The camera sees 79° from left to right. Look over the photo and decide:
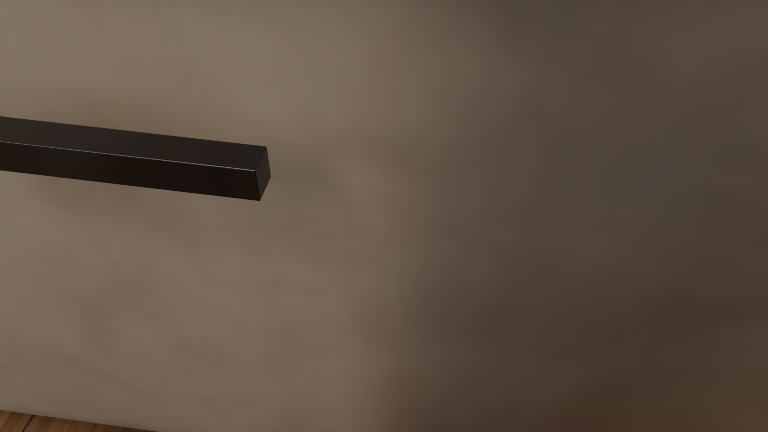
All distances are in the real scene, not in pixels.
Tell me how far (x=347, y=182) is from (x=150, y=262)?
474 mm

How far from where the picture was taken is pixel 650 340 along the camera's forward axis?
921mm

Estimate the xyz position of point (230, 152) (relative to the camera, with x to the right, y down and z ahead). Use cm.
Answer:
(-14.9, -6.2, 45.2)

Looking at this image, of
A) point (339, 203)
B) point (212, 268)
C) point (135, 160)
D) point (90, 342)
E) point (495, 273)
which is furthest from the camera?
point (90, 342)

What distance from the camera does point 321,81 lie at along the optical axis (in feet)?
1.995

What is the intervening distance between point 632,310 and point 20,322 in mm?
1392

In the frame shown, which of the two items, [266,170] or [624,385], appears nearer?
[266,170]

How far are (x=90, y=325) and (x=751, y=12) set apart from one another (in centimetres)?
135.5

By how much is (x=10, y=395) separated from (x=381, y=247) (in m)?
1.473

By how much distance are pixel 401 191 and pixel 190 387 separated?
0.967m

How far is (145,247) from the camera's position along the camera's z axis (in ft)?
2.921

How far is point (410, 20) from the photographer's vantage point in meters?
0.542

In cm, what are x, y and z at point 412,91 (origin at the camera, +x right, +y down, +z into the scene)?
(3.7, -16.1, 60.4)

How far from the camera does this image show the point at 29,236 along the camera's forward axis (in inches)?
35.67

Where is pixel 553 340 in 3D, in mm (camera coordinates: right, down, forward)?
(348, 256, 957)

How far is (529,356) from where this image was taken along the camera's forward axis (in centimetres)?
100.8

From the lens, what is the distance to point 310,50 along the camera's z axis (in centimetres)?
58.0

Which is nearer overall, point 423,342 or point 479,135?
point 479,135

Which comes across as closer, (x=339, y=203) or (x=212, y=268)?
(x=339, y=203)

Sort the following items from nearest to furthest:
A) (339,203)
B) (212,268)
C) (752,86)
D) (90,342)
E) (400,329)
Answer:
(752,86), (339,203), (212,268), (400,329), (90,342)

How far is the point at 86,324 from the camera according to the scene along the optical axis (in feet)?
3.683

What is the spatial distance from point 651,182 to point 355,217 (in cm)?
44.5

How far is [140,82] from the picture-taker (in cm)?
63.9
